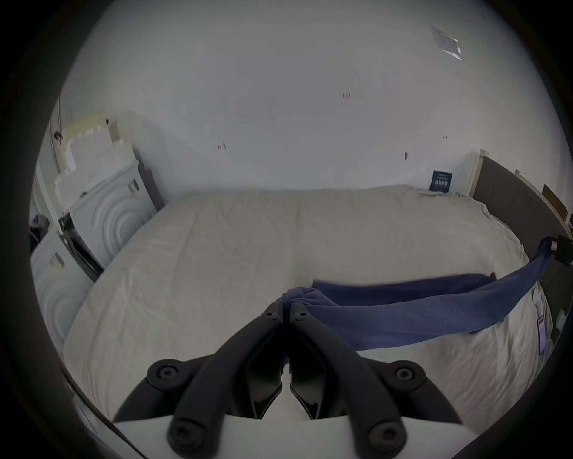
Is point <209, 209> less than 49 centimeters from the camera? no
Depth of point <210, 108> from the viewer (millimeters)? 668 millimeters
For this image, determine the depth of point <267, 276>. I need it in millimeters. 427 millimeters
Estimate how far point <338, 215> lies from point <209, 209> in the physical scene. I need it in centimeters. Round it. 59 centimeters
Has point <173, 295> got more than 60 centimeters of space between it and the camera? no
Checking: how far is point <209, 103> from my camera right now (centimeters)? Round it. 65 centimeters
